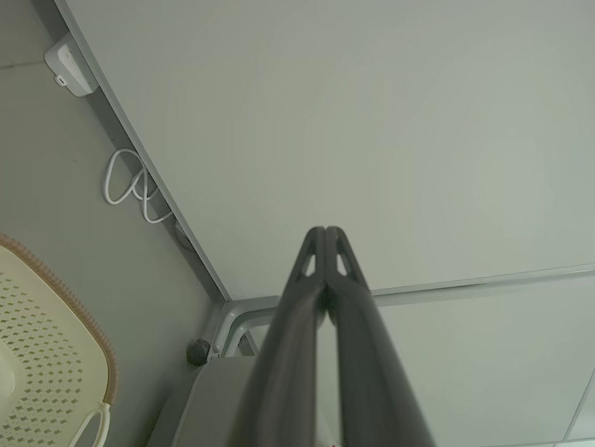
Let me check the distance from the surface at (67,303) to the surface at (206,347). Answer in a sentence.
Taking depth into account, the surface at (67,303) and the surface at (206,347) are 52.4 cm apart.

Let me know the depth of the surface at (7,221). Answer in a sentence.
The range from the camera to the surface at (7,221) is 50.7 cm.

What is the Euclidean distance between the surface at (526,400) and the surface at (7,221)? Answer in a sentence.
The actual distance between the surface at (526,400) and the surface at (7,221) is close to 172.0 cm.

Of the surface at (206,347) and the surface at (67,303), which one is farther from the camera? Answer in a sentence.
Checking the surface at (67,303) against the surface at (206,347), the farther from the camera turns out to be the surface at (206,347).

